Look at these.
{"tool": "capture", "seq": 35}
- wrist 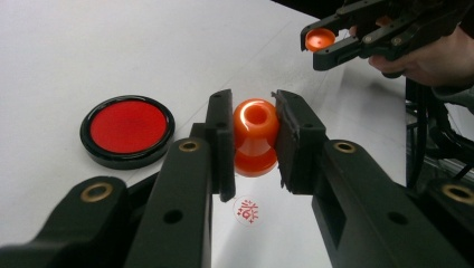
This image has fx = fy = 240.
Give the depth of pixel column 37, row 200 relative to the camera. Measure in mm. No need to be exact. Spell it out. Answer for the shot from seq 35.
one hundred fifty-two millimetres
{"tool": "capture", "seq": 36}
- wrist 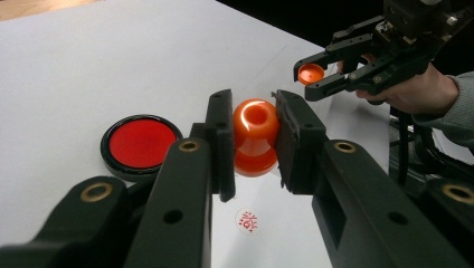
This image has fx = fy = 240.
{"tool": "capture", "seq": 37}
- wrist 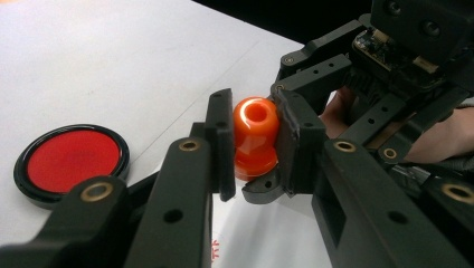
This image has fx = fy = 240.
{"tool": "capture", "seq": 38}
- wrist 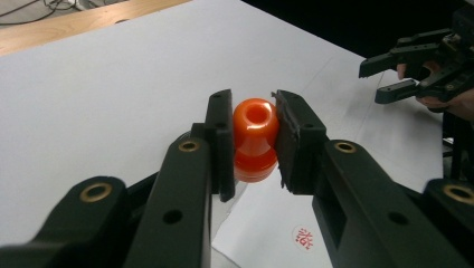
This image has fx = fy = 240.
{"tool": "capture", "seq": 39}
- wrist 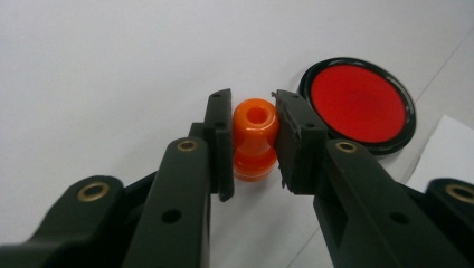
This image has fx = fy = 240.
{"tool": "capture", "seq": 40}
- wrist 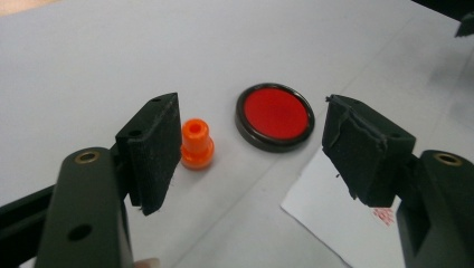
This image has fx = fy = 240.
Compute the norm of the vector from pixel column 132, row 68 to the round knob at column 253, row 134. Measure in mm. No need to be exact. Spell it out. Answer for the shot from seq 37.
two hundred thirty-six millimetres
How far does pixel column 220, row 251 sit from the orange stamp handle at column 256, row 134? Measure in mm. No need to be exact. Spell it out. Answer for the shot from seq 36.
one hundred twenty-five millimetres
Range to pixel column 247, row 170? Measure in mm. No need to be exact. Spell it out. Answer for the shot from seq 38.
one hundred seven millimetres
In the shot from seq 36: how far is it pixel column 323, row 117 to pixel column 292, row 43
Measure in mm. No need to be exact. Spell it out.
two hundred one millimetres
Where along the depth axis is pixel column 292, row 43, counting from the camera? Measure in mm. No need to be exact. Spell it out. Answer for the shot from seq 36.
four hundred fifty-seven millimetres
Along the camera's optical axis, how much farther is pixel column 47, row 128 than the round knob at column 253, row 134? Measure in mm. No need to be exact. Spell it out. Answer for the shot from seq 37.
one hundred one millimetres
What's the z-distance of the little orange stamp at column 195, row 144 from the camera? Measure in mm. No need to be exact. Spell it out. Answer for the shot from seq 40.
one hundred fifty-nine millimetres
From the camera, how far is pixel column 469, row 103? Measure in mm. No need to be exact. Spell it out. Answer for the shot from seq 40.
two hundred seventy-five millimetres
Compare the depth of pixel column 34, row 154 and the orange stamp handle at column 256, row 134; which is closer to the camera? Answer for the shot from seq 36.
the orange stamp handle at column 256, row 134
